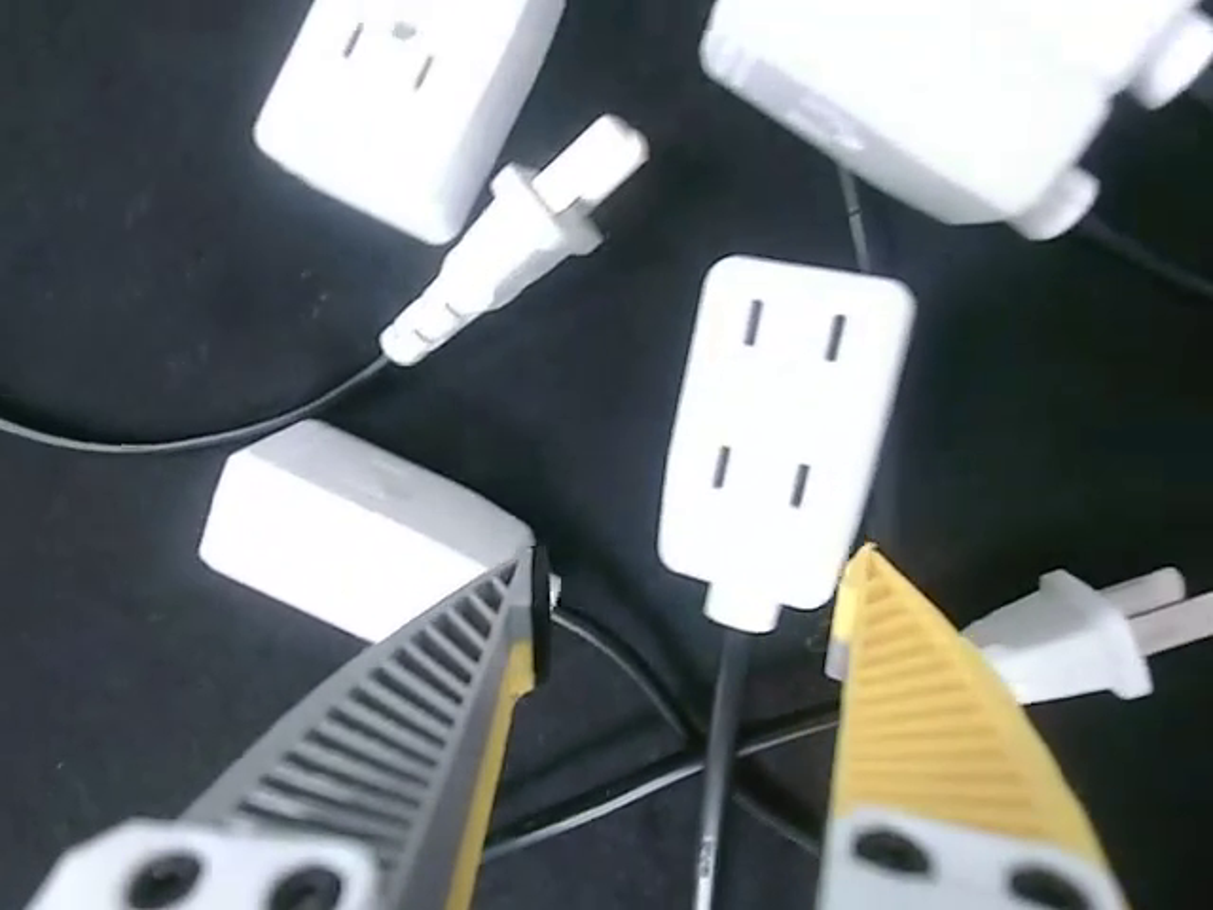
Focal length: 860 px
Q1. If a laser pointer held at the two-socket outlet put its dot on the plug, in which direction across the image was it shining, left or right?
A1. Left

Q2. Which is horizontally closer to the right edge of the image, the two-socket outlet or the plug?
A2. The two-socket outlet

